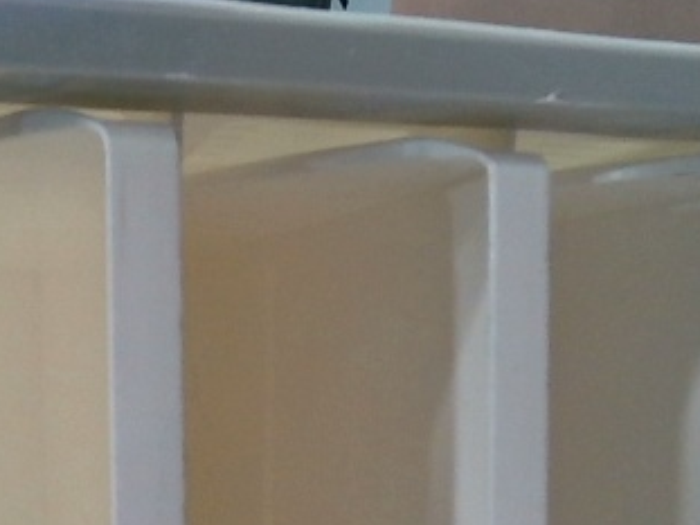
Query: I'd like the distance from the camera to the drawer near (149, 395).
(A) 15 in
(B) 5 in
(C) 10 in
(D) 7 in
Result: (B)
Query: Would you say the point at (160, 41) or the point at (550, 406) is farther from the camera?
(A) the point at (160, 41)
(B) the point at (550, 406)
Result: (B)
Query: Tell me the distance from the camera to the point at (460, 68).
(A) 13 in
(B) 9 in
(C) 6 in
Result: (C)
Query: Measure the drawer near (149, 395) to the point at (584, 271), straight line.
(A) 2 in
(B) 5 in
(C) 3 in
Result: (B)
Query: From the camera's point of view, is the point at (390, 435) or the point at (584, 271) farther away?
(A) the point at (584, 271)
(B) the point at (390, 435)
Result: (A)
Query: What's the depth of the point at (264, 43) in this frame?
(A) 3 in
(B) 6 in
Result: (B)
Query: What's the distance to the point at (368, 505) from the camera position?
(A) 7 in
(B) 4 in
Result: (A)
